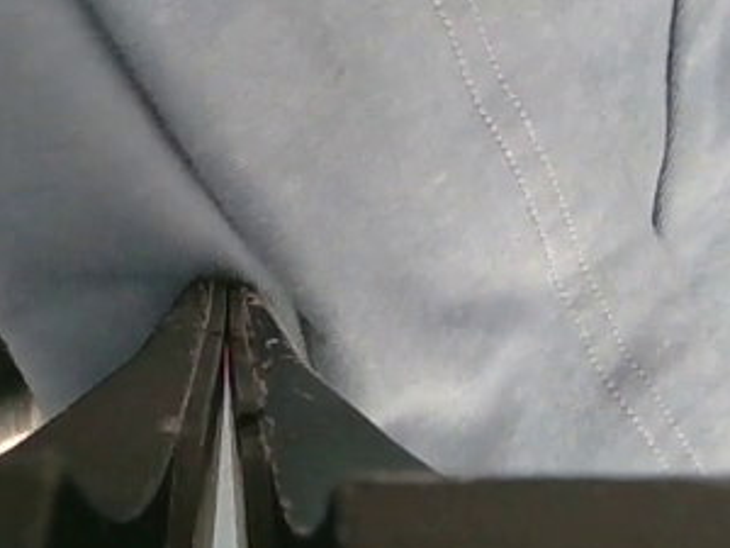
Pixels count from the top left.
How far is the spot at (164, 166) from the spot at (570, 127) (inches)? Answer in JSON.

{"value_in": 3.1}

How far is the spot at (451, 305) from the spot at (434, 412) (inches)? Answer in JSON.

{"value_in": 0.8}

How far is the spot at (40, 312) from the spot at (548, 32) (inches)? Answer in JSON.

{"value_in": 3.9}

